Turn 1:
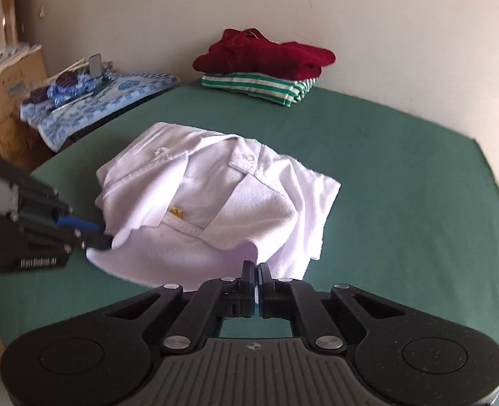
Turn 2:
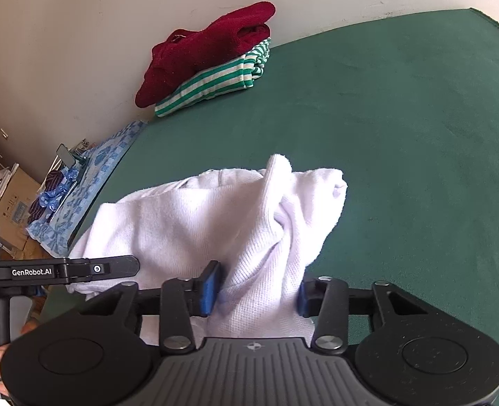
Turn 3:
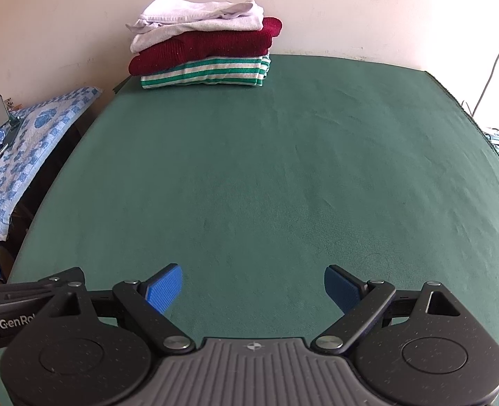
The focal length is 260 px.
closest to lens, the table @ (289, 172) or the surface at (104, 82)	table @ (289, 172)
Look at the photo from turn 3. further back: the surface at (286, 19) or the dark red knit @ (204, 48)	surface at (286, 19)
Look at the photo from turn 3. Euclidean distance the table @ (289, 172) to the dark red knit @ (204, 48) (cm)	28
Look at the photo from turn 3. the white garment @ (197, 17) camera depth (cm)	38
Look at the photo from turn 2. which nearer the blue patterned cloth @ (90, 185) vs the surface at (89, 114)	blue patterned cloth @ (90, 185)
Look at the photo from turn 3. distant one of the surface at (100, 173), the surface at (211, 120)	surface at (211, 120)
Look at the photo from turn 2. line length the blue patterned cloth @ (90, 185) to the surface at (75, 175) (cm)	25
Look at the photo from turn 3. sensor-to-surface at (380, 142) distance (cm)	34
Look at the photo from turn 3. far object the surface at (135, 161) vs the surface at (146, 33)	surface at (146, 33)
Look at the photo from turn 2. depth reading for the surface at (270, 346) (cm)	6
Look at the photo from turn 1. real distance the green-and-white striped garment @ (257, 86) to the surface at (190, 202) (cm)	39
